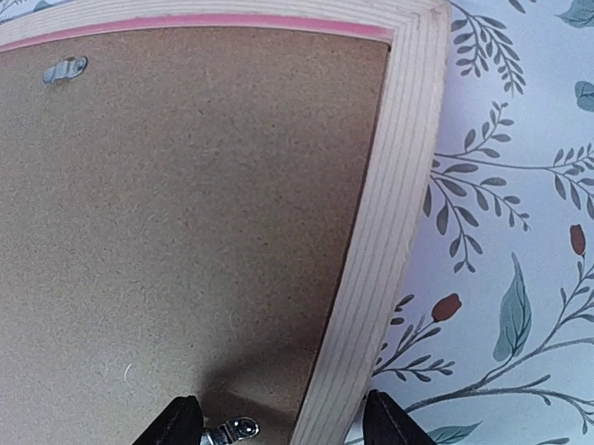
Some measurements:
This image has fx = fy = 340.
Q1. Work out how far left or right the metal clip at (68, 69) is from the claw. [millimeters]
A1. 84 left

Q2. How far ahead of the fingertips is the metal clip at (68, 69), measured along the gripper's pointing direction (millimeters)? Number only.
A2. 64

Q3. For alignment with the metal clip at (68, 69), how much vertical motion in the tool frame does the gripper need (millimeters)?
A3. 102 up

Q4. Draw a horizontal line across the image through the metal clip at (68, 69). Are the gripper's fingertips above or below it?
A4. below

